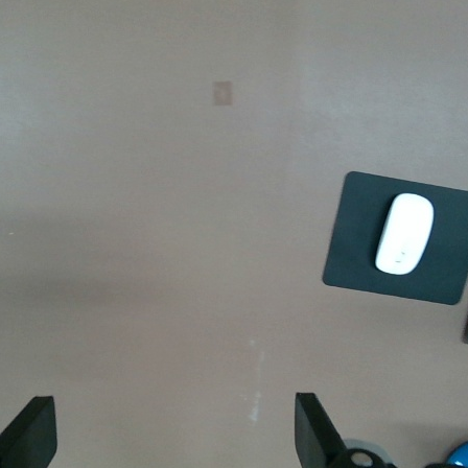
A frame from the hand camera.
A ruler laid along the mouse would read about 11 centimeters.
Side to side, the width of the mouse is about 6 centimeters.
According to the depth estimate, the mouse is 53 centimeters from the camera.
